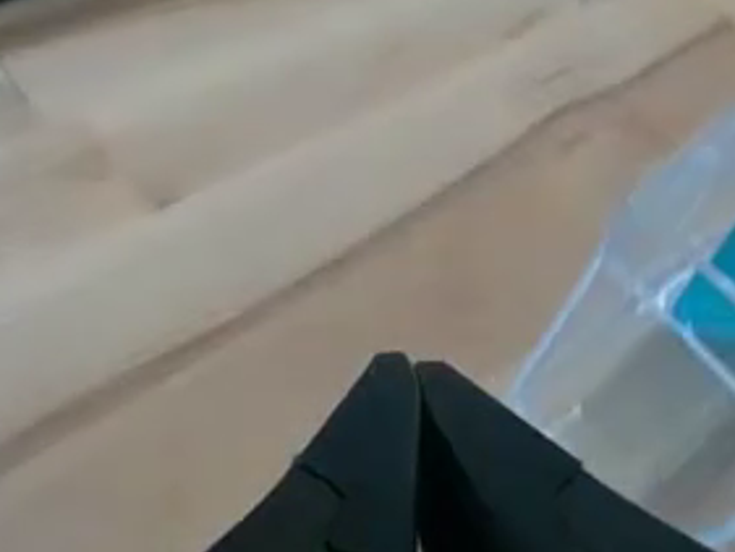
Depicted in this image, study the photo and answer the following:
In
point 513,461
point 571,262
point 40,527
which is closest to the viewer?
point 513,461

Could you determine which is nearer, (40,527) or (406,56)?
(40,527)

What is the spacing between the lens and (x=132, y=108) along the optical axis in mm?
241

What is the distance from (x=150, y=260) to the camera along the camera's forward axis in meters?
0.21

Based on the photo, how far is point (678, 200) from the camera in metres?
0.26

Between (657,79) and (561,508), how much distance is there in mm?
256

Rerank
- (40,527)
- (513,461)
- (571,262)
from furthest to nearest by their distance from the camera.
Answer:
1. (571,262)
2. (40,527)
3. (513,461)

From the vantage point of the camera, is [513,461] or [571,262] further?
[571,262]

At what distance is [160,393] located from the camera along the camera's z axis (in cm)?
19.3

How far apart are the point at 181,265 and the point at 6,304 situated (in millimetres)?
43

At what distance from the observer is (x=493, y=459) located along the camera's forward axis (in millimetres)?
78

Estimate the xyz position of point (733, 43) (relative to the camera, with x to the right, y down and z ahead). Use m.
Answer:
(0.136, -0.087, 0.316)

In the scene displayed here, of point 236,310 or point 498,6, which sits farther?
point 498,6

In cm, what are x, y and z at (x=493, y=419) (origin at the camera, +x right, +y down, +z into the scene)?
(1.3, 1.5, 8.8)

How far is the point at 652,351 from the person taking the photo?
0.740 feet

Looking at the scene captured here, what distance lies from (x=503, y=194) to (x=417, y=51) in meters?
0.07

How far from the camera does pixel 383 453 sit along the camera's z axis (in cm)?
7.8

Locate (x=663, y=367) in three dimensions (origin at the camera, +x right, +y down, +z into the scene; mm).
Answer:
(76, 24, 223)

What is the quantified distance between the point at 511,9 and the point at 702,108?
75 mm

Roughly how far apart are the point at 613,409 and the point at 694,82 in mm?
142

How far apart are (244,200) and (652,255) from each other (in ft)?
0.38

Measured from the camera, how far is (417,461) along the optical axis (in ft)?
0.27

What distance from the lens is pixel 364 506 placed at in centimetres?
6.8
